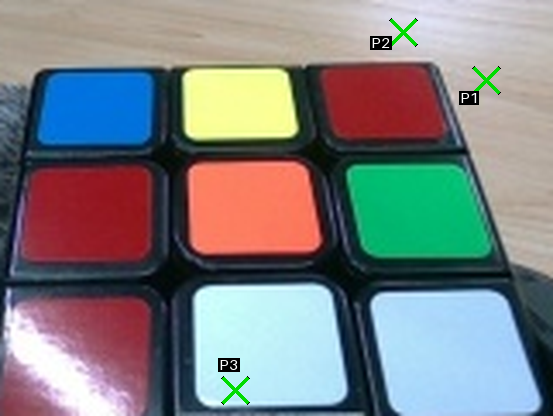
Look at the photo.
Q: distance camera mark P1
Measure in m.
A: 0.330 m
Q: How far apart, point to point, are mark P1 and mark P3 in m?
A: 0.280 m
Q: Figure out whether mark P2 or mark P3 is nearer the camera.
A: Mark P3
